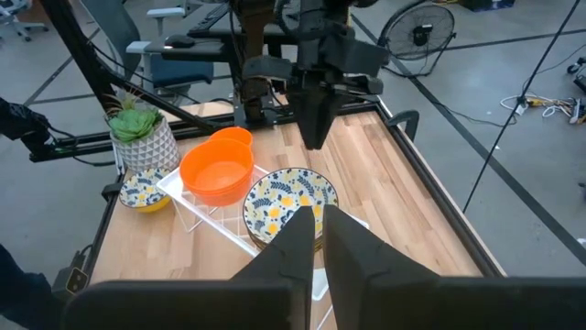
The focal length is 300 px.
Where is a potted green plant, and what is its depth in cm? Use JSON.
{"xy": [141, 134], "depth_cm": 67.5}
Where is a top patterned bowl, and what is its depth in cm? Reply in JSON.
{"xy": [291, 188], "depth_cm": 43.2}
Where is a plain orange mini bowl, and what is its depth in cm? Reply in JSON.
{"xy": [216, 165], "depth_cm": 52.8}
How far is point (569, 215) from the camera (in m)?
1.595
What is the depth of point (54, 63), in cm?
340.6
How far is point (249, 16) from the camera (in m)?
0.568
